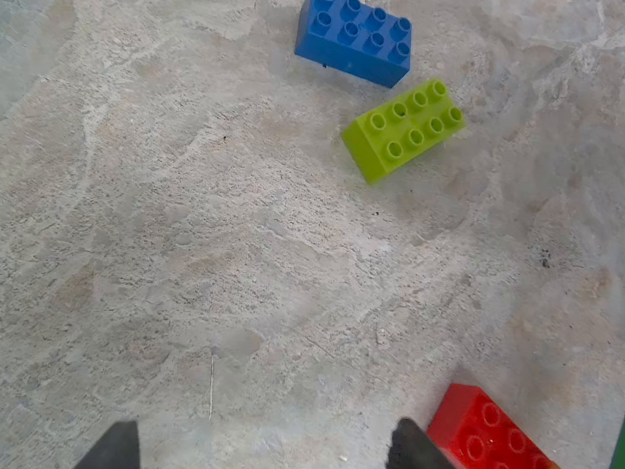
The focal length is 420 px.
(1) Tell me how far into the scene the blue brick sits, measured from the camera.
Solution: Maybe 22.2 cm.
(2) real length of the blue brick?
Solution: About 6.4 cm, I think.
